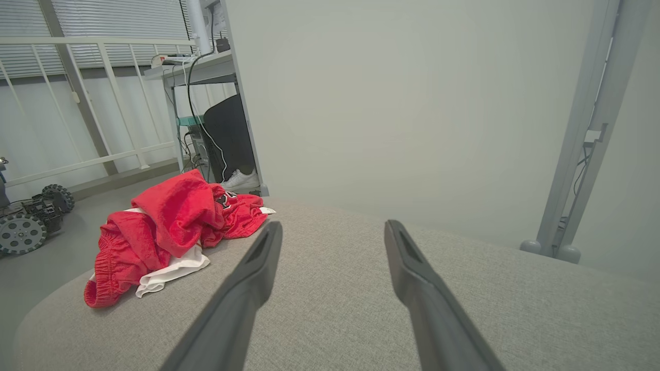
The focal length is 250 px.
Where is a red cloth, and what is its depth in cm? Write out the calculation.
Location: (196, 212)
Endpoints: (143, 191), (177, 257)
Size in pixels = √((177 - 143)² + (257 - 191)²) = 74 px
Actual size ≈ 10.6 cm
Distance from the camera = focal length · actual size / size in pixels = 250 · 10.6 / 74 = 35.8 cm
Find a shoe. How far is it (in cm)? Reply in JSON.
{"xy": [239, 182], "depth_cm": 173.0}
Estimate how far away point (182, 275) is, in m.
0.34
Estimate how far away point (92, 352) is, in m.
0.26
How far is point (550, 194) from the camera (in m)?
0.51
